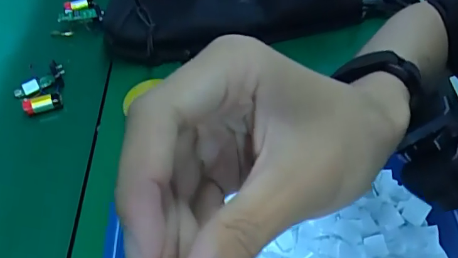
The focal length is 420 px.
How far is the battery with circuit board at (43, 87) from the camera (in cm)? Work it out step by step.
Edge pixels: (21, 106), (65, 73)
Real span ≈ 5.6 cm
Apparent span = sqrt((65 - 21)^2 + (106 - 73)^2) = 55 px
Distance from the camera = focal length * real span / apparent span = 420 * 5.6 / 55 = 42.8 cm
